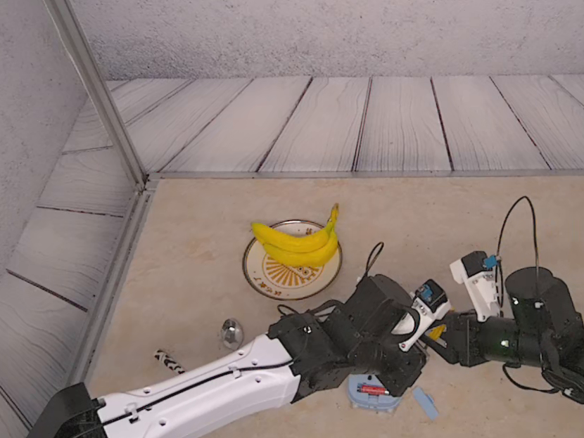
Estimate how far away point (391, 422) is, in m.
0.869
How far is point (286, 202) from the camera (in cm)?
120.0
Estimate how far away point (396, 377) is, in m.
0.685
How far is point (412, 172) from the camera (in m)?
1.269
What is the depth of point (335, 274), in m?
1.036
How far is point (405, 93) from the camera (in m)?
1.110
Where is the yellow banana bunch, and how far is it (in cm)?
(307, 249), 104.1 cm
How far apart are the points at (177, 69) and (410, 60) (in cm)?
46.7
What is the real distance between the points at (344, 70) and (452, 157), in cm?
34.0
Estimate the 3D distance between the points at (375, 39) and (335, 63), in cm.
9.4
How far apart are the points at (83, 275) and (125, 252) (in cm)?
10.2
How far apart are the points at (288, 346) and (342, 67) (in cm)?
67.3
